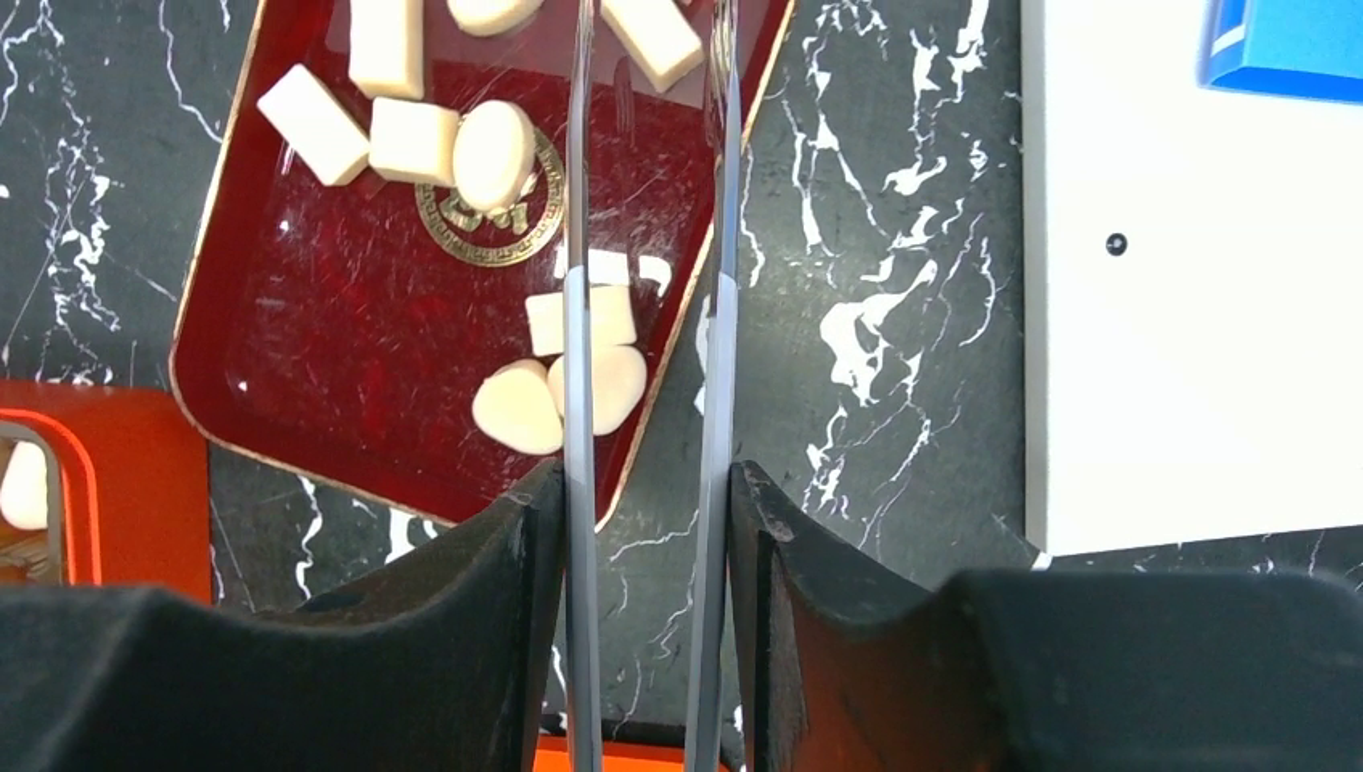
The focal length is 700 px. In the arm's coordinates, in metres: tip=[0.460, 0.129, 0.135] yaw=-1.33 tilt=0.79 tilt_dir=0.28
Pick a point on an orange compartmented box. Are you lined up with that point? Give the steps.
Orange compartmented box: at (126, 454)
Where the gripper would land if lowered straight down: (669, 412)
Error right in the image ≈ -0.182 m
Error up in the image ≈ -0.010 m
Image right, in the arm's axes = (cos(yaw), sin(yaw)) = (cos(-1.33), sin(-1.33)) = (0.238, -0.971)
Image up, in the arm's axes = (-sin(yaw), cos(yaw)) = (0.971, 0.238)
Move = error right × image right + error up × image up = -0.182 × (0.238, -0.971) + (-0.010) × (0.971, 0.238) = (-0.053, 0.174) m
Goal = tip + move = (0.460, 0.129) + (-0.053, 0.174) = (0.407, 0.303) m
Length of the move = √((-0.053)² + 0.174²) = 0.182 m
Lined up (within 0.02 m)? 0.182 ≥ 0.02, so no
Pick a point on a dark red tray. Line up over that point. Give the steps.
Dark red tray: at (347, 330)
Where the gripper would land if lowered straight down: (669, 412)
Error right in the image ≈ -0.121 m
Error up in the image ≈ 0.031 m
Image right, in the arm's axes = (cos(yaw), sin(yaw)) = (cos(-1.33), sin(-1.33)) = (0.238, -0.971)
Image up, in the arm's axes = (-sin(yaw), cos(yaw)) = (0.971, 0.238)
Move = error right × image right + error up × image up = -0.121 × (0.238, -0.971) + 0.031 × (0.971, 0.238) = (0.001, 0.125) m
Goal = tip + move = (0.460, 0.129) + (0.001, 0.125) = (0.461, 0.254) m
Length of the move = √(0.001² + 0.125²) = 0.125 m
Lined up before moving (within 0.02 m)? 0.125 ≥ 0.02, so no
